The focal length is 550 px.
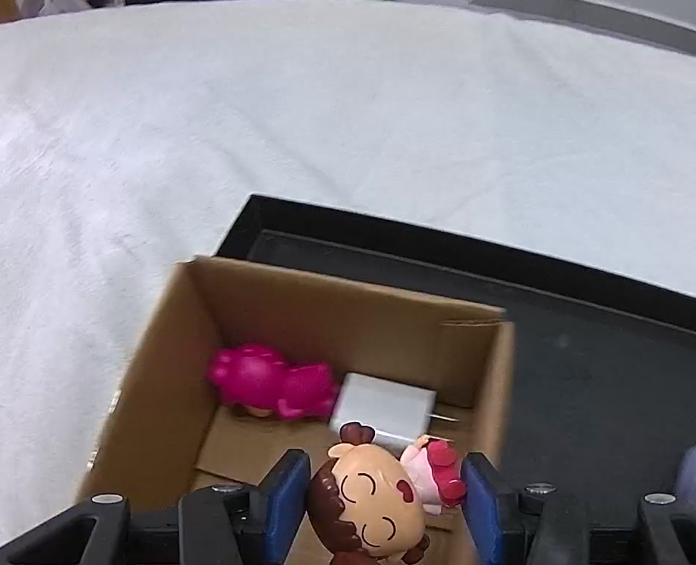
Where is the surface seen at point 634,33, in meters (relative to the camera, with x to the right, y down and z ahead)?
(0.767, -0.706, 1.267)

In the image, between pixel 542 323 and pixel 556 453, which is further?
pixel 542 323

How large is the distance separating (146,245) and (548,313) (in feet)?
0.91

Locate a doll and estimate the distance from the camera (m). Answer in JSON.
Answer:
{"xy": [370, 509], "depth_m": 0.114}

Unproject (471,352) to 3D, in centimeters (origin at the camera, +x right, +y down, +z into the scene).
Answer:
(5.5, 3.1, 23.9)

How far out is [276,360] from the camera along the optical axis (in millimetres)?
273

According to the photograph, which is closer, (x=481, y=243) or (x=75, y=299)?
(x=481, y=243)

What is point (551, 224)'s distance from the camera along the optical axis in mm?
373

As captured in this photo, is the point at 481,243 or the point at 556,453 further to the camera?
the point at 481,243

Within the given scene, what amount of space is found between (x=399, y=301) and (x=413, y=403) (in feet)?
0.22

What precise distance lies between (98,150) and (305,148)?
0.631 ft

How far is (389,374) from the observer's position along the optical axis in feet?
0.89

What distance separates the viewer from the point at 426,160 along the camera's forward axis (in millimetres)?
414

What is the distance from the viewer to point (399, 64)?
1.583 ft

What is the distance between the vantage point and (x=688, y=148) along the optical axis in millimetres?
405

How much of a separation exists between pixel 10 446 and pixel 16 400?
0.03 metres

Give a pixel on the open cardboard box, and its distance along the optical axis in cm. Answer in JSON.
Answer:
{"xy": [348, 316], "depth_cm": 24.3}

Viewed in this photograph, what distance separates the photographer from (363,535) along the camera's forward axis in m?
0.11

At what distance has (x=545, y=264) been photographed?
31.2 cm

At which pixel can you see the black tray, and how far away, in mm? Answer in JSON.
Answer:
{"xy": [666, 360], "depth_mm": 299}
